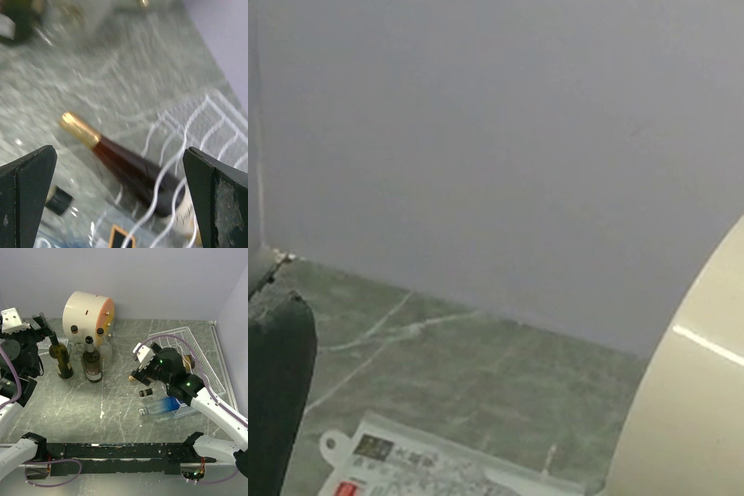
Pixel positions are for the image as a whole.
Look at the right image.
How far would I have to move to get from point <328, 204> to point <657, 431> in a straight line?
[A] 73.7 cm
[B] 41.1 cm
B
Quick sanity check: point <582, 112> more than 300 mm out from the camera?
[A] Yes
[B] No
A
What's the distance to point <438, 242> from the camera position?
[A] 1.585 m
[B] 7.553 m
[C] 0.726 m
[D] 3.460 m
C
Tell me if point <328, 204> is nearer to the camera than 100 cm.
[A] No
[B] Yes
B
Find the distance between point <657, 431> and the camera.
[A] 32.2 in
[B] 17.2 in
B
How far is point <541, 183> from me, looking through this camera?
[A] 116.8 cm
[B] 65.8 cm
B
